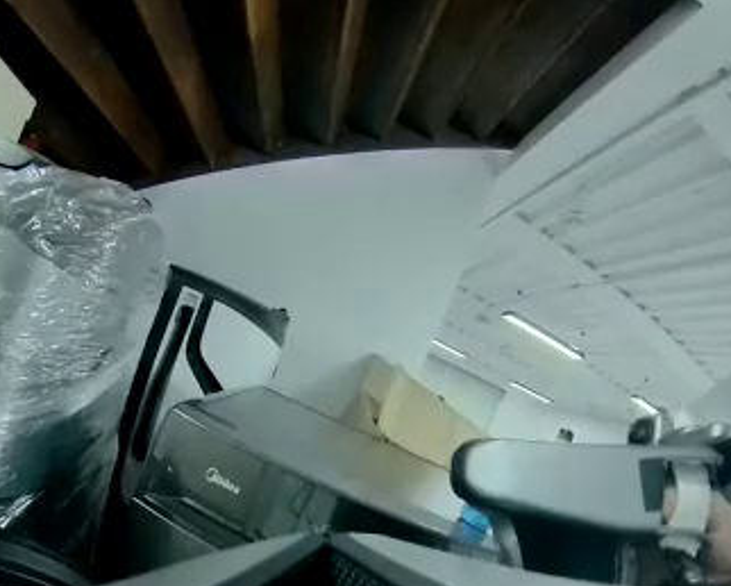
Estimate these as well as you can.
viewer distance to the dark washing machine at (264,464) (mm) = 340
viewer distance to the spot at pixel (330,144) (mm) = 1619
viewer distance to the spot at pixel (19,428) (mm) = 263
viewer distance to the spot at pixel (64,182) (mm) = 281
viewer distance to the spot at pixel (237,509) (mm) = 321
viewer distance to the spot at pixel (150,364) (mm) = 907
